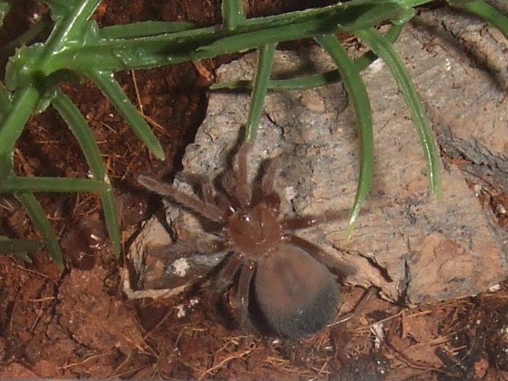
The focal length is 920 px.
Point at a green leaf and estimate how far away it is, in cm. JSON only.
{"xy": [362, 119], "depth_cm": 11.3}
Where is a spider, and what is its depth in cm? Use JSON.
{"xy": [261, 251], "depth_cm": 17.9}
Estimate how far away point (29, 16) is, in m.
0.163
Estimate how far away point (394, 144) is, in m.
0.152
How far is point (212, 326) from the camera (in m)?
0.178
